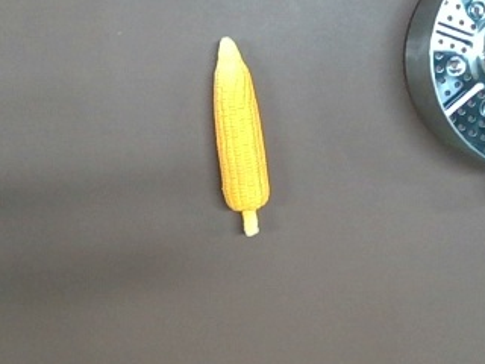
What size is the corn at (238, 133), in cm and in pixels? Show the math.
Real size ≈ 20.8 cm
Edge pixels: (225, 38), (252, 235)
Size in pixels = √((252 - 225)² + (235 - 38)²) = 199 px
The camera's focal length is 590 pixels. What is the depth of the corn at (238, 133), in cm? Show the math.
Distance = focal length · real size / size in pixels = 590 · 20.8 / 199 = 61.7 cm
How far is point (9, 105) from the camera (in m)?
0.64
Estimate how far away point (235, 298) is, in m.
0.68
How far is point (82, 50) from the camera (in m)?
0.62
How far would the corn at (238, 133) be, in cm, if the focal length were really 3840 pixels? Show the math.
Distance = focal length · real size / size in pixels = 3840 · 20.8 / 199 = 401.4 cm
